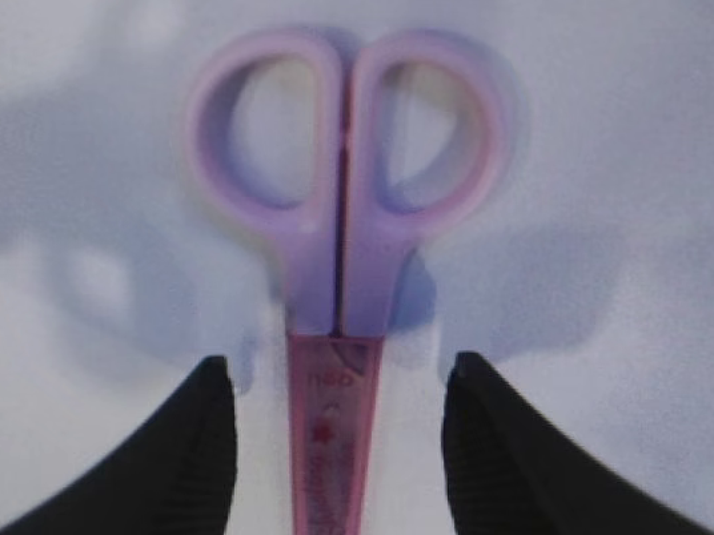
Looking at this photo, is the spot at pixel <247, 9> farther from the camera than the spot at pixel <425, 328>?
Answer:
No
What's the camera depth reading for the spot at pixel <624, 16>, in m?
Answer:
0.103 m
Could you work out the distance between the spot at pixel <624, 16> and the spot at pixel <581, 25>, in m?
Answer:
0.007 m
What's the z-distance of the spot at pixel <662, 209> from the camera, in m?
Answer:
0.118 m
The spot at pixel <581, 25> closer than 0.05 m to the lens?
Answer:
No
